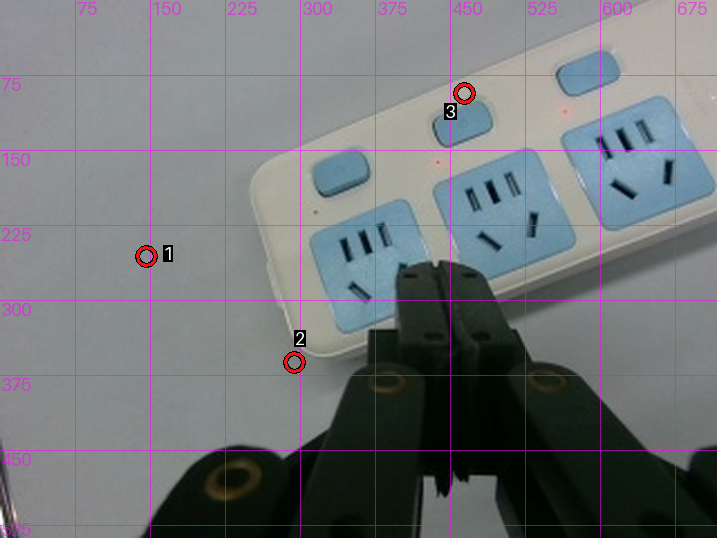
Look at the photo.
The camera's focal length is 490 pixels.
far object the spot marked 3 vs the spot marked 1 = the spot marked 1
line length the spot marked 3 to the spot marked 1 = 5.6 inches
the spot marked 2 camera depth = 7.2 inches
